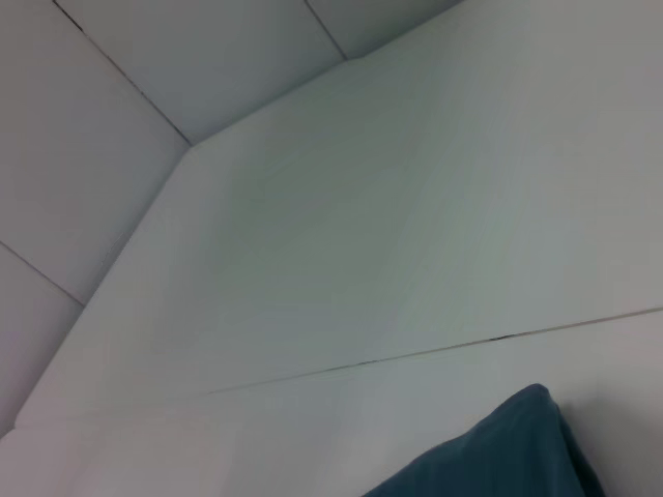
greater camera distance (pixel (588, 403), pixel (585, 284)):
Pixel (585, 284).
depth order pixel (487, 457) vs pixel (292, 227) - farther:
Pixel (292, 227).
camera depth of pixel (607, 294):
386 mm.
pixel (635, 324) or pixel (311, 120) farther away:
Pixel (311, 120).
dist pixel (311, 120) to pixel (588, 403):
662 mm.
